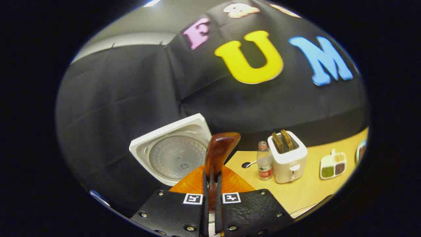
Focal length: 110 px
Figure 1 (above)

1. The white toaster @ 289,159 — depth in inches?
9.6 inches, roughly.
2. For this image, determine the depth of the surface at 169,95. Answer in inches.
Close to 32.5 inches.
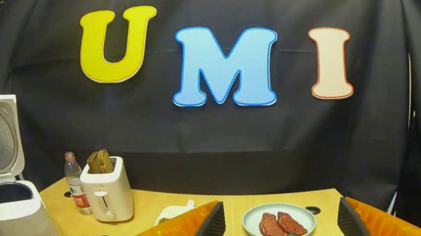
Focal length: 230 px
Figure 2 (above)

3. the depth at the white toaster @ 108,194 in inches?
21.0 inches or so.
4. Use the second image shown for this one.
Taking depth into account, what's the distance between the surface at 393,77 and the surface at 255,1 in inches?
Roughly 24.4 inches.
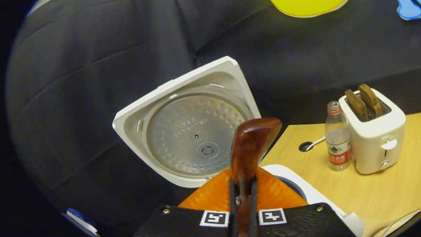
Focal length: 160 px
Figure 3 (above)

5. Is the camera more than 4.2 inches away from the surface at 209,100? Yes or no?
Yes
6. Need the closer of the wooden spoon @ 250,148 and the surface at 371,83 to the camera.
Pretty sure it's the wooden spoon @ 250,148.
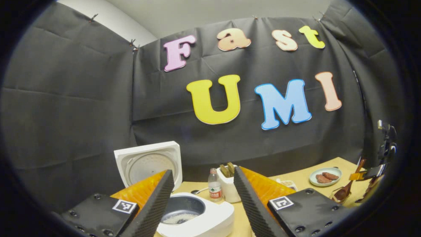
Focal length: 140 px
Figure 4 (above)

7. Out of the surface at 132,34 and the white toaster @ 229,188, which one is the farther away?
The surface at 132,34 is further away.
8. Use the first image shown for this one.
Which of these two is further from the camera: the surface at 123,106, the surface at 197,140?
The surface at 123,106 is deeper.
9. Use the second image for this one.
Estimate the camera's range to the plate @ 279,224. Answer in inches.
Roughly 19.2 inches from the viewpoint.
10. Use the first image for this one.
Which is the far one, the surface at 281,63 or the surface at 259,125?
The surface at 259,125 is deeper.
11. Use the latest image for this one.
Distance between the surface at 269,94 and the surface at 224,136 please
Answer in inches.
I get 16.7 inches.
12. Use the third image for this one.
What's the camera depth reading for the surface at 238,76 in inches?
It's 8.5 inches away.
